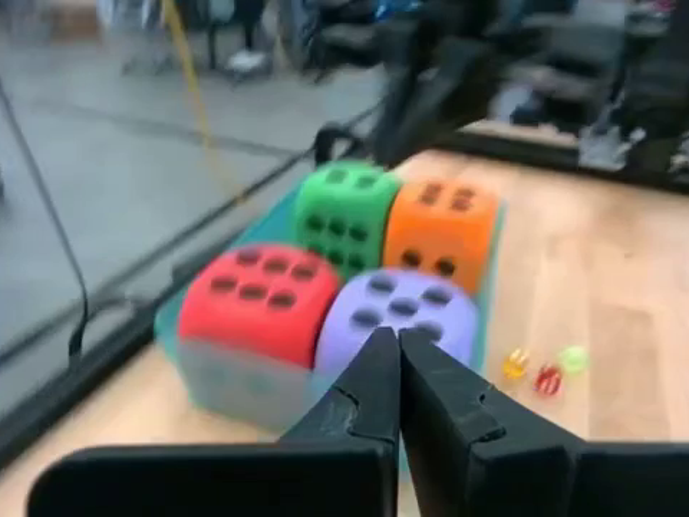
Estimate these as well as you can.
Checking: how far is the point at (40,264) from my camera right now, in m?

1.869 m

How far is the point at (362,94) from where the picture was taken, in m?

3.964 m

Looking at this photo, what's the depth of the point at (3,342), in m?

1.511 m

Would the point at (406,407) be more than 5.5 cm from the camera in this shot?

Yes

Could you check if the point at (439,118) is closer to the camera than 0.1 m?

No

